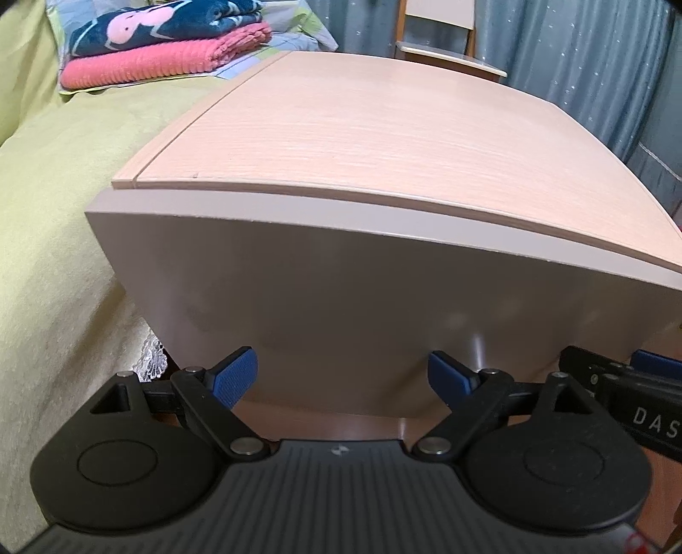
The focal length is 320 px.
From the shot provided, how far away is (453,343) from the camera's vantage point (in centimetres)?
13.6

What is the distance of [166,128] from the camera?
0.488 ft

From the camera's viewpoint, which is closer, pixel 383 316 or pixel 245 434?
pixel 245 434

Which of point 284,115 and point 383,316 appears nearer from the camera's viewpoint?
point 383,316

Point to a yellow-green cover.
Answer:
(56, 213)

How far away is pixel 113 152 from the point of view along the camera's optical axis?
291 millimetres

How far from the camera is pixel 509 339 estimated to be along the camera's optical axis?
0.13m

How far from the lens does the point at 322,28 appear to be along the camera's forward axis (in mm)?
1032

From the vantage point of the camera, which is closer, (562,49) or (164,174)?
(164,174)

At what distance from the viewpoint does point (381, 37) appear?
3.781ft

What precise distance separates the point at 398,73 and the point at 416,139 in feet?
0.58

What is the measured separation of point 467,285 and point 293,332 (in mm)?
77

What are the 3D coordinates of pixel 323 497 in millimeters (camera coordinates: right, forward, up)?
(-4, 47, -39)

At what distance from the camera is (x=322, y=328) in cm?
13.6

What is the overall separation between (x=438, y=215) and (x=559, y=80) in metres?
1.77

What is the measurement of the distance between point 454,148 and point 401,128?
0.03 m

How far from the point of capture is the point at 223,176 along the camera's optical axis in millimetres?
115

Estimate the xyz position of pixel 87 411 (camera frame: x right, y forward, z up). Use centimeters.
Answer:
(-7.2, 6.1, -3.7)
